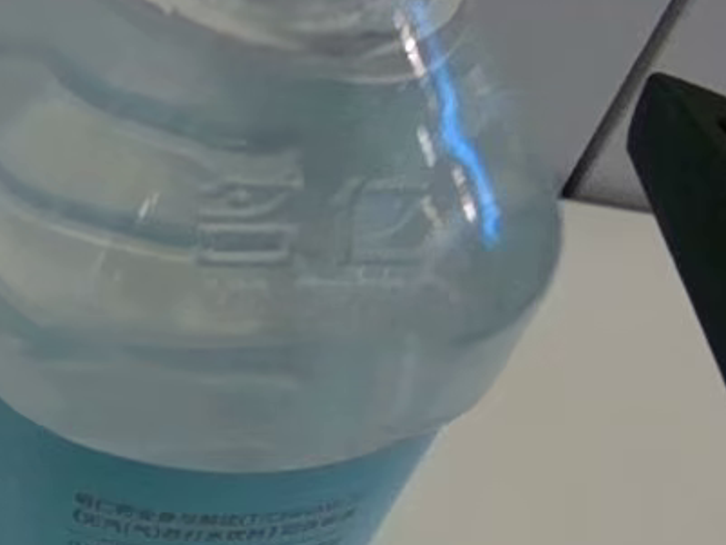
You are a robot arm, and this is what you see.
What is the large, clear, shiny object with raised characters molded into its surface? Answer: A plastic bottle
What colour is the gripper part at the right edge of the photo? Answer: Black
nearer the camera? the surface at 629,493 or the soda bottle at 210,223
Reply in plain English. Answer: The soda bottle at 210,223 is in front.
If you stretched a string from the surface at 64,430 straight to the soda bottle at 210,223, how long would it be? Reply in plain English. Answer: Around 29 mm.
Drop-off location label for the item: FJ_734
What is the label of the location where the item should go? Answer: FJ_734
Given the surface at 611,6 and the surface at 64,430, return the one closer to the camera. Reply in plain English. Answer: The nearer one is the surface at 64,430.
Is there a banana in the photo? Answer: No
